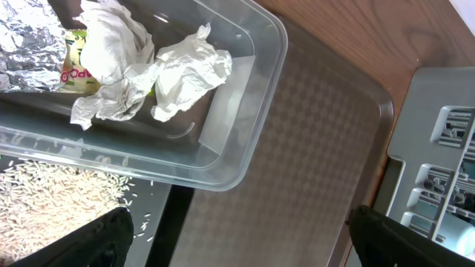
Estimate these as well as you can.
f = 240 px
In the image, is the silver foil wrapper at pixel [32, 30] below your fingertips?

No.

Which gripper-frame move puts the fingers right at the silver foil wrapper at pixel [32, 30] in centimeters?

Left by 14.8 centimetres; up by 6.3 centimetres; forward by 11.6 centimetres.

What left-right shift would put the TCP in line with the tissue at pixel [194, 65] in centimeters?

Left by 3.4 centimetres.

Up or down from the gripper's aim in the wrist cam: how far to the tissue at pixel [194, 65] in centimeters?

Up by 3.8 centimetres.

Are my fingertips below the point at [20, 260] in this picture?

No.

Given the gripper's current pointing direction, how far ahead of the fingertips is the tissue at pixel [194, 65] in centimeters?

11.8 centimetres.

